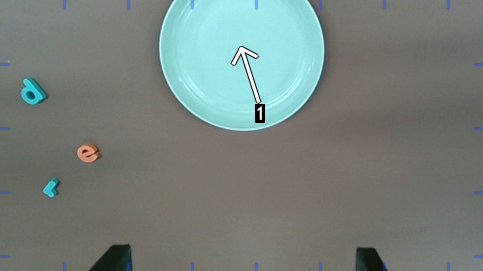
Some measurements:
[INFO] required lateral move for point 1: left
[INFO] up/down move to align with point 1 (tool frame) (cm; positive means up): +11
